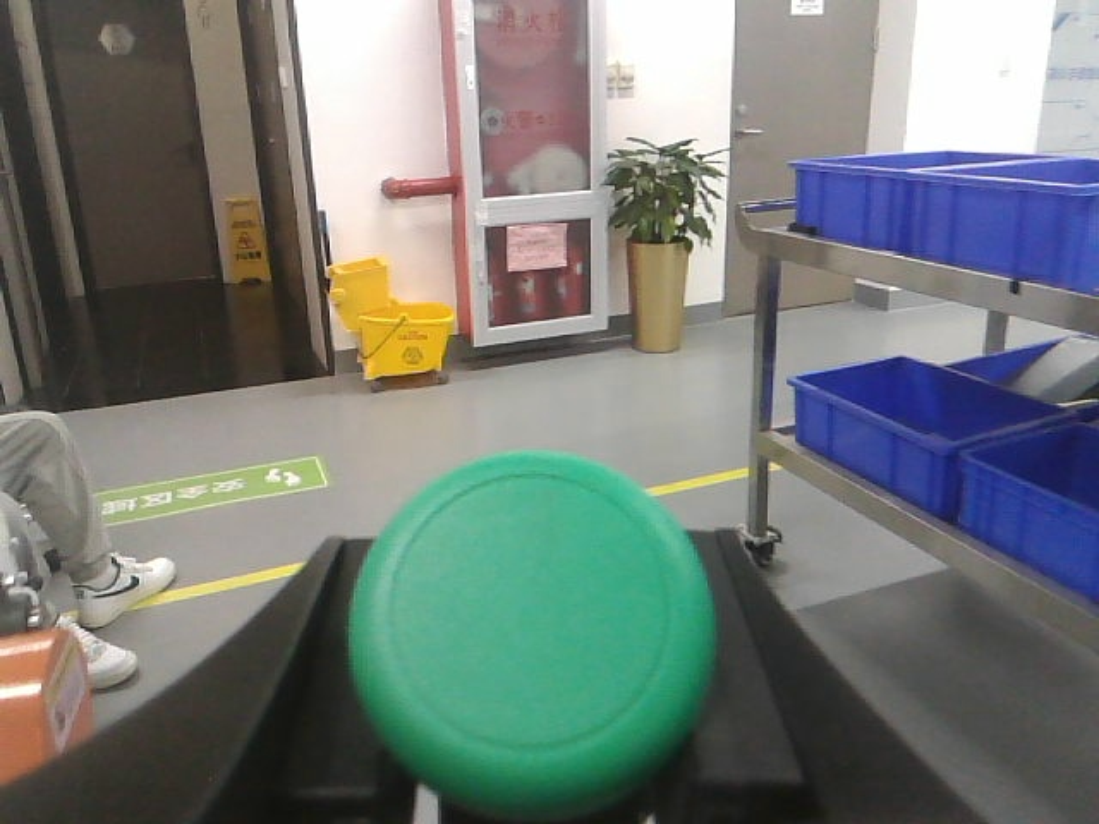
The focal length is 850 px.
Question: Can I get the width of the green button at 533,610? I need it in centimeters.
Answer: 3.6 centimeters.

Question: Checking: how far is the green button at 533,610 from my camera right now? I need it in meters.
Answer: 0.083 meters.

